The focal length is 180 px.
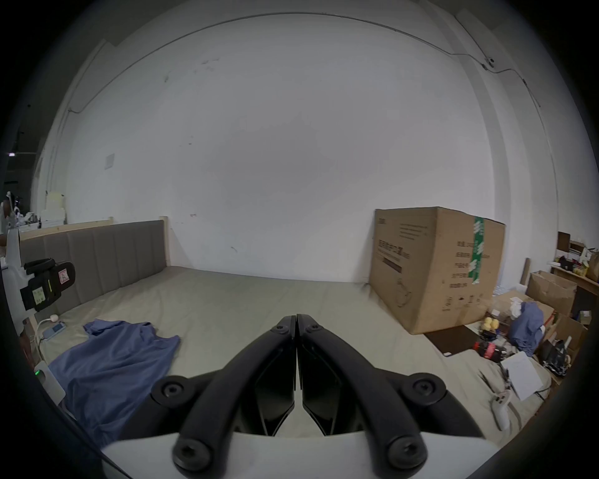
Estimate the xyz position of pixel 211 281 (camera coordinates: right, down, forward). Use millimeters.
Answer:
(-529, 249, 961)

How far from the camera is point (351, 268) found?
113.7cm

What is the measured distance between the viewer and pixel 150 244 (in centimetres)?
93.6

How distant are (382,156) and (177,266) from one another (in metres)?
1.688

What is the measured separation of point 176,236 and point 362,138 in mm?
1511

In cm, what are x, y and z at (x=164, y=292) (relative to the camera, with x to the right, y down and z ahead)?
(-69.8, 27.1, 72.1)

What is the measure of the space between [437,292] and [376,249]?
553 millimetres

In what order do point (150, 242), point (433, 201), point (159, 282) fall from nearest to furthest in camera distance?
point (159, 282), point (150, 242), point (433, 201)

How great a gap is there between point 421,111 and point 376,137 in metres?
0.571

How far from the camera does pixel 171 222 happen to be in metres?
1.126

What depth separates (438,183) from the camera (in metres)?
1.030

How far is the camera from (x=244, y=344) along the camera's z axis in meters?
0.485

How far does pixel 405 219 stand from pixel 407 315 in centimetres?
41.5

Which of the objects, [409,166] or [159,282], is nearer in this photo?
[159,282]

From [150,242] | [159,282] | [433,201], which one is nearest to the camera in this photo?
[159,282]

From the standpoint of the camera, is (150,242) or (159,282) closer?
(159,282)

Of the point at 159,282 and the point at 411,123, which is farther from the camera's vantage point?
the point at 411,123

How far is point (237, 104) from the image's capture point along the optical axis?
99.0 cm

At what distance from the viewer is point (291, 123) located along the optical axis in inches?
39.88

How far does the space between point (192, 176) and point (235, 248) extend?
615mm

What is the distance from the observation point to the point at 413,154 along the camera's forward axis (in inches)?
39.77

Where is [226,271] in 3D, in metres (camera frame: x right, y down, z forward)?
(-0.513, 0.221, 1.171)

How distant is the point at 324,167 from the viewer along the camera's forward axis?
1053 mm
